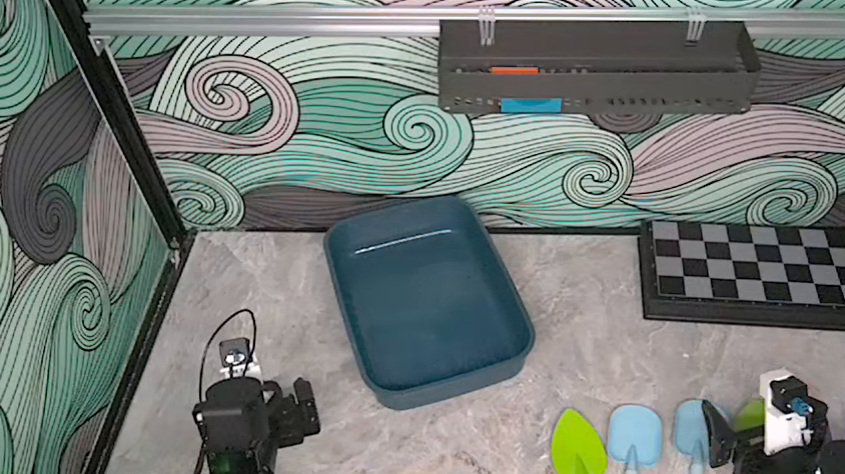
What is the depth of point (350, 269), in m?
1.175
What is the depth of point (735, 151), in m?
1.165
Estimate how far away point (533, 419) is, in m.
1.008
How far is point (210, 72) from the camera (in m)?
1.050
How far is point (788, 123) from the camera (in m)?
1.121
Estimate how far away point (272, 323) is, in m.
1.120
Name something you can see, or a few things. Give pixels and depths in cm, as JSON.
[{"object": "black folding chessboard", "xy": [744, 274], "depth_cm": 112.5}]
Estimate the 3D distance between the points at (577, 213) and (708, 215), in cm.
22.8
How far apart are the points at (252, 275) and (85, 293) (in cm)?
24.8
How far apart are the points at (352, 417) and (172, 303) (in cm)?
36.9
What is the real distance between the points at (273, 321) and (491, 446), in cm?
39.9
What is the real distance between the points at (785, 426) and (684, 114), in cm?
52.4
